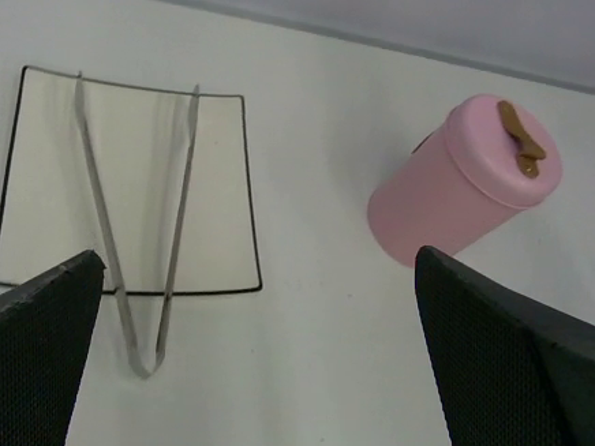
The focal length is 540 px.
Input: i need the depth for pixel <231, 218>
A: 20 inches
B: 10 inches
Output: A: 20 inches
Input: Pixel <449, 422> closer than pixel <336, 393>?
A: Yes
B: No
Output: A: Yes
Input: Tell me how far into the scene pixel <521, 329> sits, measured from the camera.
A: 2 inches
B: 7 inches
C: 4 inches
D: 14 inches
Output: C: 4 inches
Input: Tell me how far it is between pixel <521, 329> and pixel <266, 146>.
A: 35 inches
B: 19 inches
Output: B: 19 inches
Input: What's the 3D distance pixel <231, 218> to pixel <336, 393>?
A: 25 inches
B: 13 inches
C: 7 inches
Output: C: 7 inches
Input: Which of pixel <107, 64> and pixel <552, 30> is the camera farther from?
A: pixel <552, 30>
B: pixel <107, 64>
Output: A: pixel <552, 30>
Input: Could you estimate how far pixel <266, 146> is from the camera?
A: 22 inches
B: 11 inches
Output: A: 22 inches
